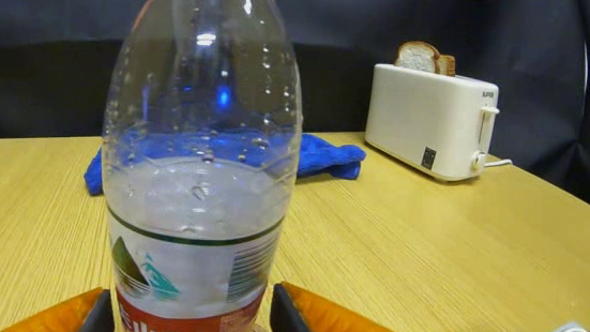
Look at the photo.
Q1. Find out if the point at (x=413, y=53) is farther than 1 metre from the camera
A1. no

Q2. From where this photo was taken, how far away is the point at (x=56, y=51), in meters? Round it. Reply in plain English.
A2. Looks like 0.40 metres.

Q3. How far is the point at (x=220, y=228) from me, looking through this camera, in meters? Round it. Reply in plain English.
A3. Looks like 0.08 metres.

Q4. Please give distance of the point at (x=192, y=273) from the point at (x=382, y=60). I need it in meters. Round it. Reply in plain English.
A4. About 0.59 metres apart.

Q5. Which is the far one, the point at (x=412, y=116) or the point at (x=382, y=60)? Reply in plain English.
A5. Farther: the point at (x=382, y=60)

